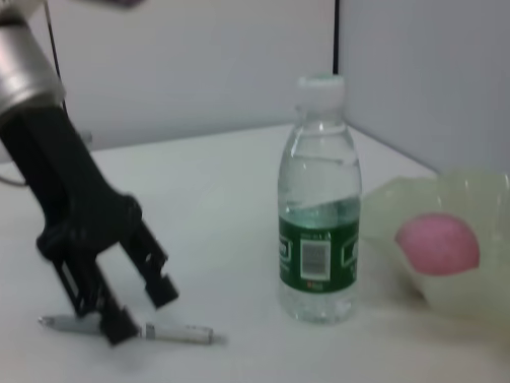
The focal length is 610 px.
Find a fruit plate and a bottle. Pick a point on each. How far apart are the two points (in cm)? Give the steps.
Fruit plate: at (501, 295), depth ≈ 41.7 cm
Bottle: at (318, 185), depth ≈ 42.2 cm
Offset across the image ≈ 14.2 cm
Depth offset = 42.2 - 41.7 = 0.5 cm
Distance = √(offset across the image² + depth offset²) = √(14.2² + 0.5²) = 14.2 cm
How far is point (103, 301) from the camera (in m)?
0.38
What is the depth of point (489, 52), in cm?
61.9
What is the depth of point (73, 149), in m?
0.39
